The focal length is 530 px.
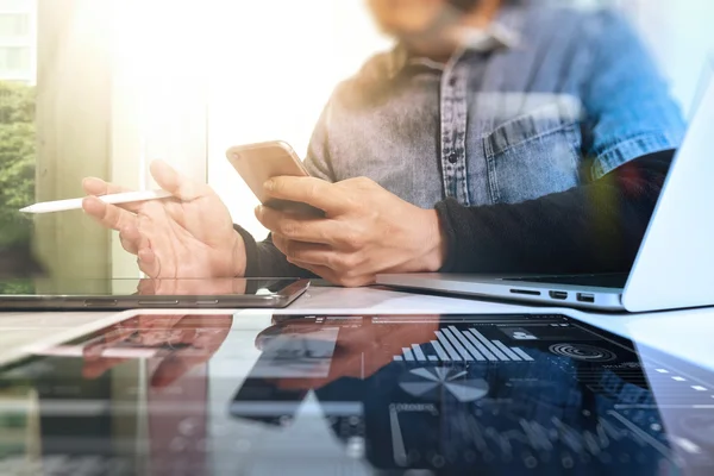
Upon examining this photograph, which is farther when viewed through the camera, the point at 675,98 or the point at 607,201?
the point at 675,98

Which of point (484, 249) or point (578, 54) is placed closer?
point (484, 249)

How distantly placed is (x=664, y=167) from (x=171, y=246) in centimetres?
85

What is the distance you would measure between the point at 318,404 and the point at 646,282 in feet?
1.34

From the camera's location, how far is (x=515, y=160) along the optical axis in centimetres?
106

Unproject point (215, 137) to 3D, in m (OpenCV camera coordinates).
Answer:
(-0.29, -0.21, 1.09)

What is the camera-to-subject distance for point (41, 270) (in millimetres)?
1103

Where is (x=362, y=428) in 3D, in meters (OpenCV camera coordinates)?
(0.00, 0.07, 0.20)

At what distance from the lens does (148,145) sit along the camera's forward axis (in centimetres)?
108

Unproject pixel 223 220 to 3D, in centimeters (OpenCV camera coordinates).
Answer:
(-26, -3, 103)

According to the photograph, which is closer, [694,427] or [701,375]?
[694,427]

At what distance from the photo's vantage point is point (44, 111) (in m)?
1.11

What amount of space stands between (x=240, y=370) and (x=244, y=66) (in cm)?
93

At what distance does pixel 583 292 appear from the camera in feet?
1.74

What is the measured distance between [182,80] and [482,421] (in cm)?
106

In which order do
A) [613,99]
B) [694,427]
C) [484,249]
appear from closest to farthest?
[694,427], [484,249], [613,99]

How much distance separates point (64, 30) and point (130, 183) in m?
0.36

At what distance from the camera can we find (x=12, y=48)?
1113mm

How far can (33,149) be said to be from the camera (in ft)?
3.64

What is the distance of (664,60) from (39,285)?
1.30m

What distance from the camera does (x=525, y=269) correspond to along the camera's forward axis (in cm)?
92

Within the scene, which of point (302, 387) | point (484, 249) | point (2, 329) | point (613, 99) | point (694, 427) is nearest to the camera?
point (694, 427)

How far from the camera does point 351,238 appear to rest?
2.57 feet
